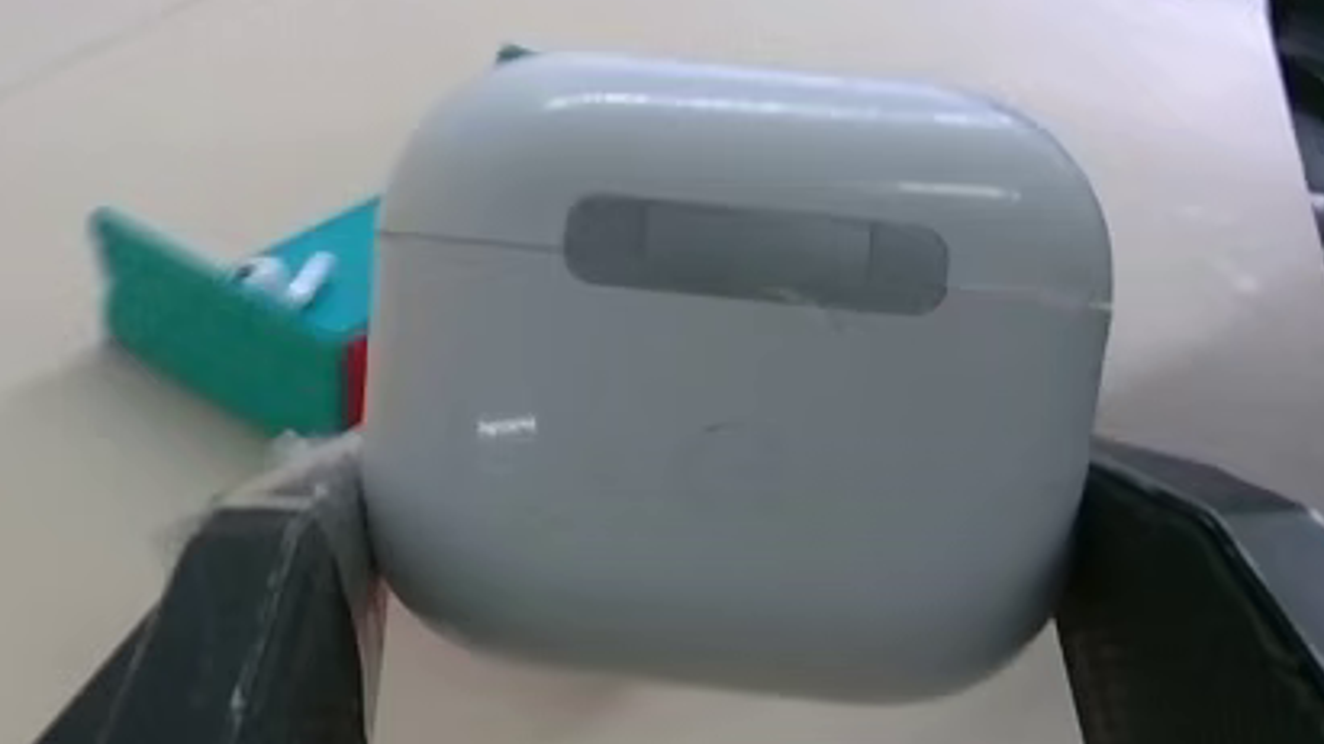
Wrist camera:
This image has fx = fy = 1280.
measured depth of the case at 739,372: 8.6 cm
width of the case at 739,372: 5.0 cm
